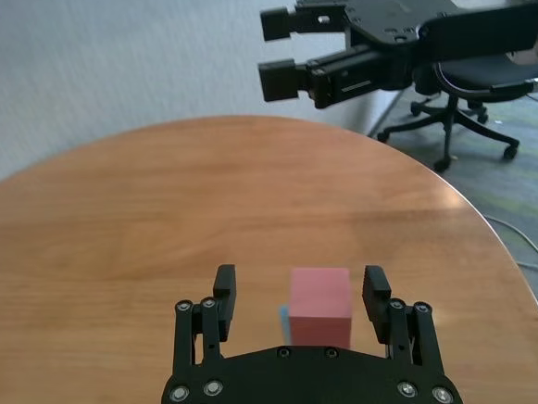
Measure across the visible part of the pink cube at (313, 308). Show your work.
Real span ≈ 3.0 cm
Edge pixels: (288, 308), (351, 308)
Apparent span = 351 − 288 = 63 px
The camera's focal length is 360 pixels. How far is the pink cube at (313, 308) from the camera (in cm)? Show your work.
Depth = focal length × real span ÷ apparent span = 360 × 3.0 ÷ 63 = 17.1 cm
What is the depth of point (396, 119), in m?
2.050
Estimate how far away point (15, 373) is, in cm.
25.3
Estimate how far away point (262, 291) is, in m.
0.292
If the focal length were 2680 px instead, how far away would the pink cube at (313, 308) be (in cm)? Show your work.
Depth = focal length × real span ÷ apparent span = 2680 × 3.0 ÷ 63 = 127.6 cm
